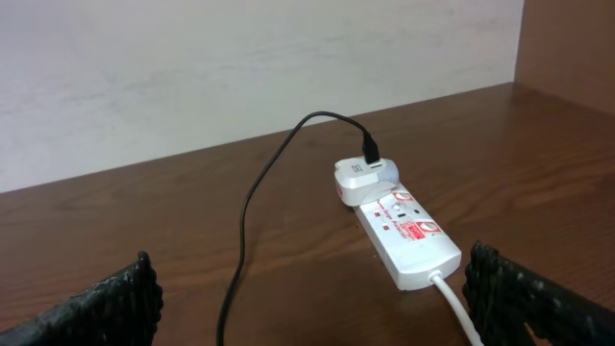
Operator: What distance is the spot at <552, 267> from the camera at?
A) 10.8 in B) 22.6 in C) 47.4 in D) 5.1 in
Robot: A)
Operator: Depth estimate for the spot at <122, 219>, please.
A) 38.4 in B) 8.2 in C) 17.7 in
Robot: C)
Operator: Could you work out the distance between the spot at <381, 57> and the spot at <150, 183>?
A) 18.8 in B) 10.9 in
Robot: A)
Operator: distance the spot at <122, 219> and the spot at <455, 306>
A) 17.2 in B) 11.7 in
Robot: A)
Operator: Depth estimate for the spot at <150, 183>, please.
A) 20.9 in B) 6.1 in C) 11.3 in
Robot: A)
